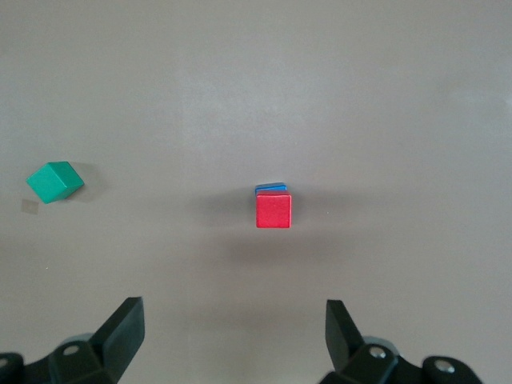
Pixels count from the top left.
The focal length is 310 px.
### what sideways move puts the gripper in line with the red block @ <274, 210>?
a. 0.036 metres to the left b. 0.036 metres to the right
b

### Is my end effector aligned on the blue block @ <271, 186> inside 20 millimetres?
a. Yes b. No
b

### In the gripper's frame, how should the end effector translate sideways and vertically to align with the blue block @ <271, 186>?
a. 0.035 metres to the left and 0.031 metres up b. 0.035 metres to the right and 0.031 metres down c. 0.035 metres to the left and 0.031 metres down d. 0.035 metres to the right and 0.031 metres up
d

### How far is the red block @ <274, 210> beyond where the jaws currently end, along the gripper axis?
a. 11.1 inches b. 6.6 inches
a

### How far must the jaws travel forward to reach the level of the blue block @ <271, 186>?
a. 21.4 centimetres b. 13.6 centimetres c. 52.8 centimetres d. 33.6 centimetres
d

